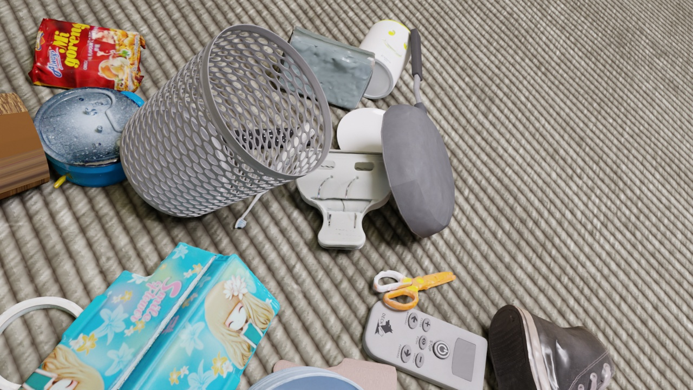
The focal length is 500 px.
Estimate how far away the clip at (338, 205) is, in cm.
62.3
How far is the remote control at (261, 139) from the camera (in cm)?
68.6
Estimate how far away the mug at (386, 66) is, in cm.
79.4
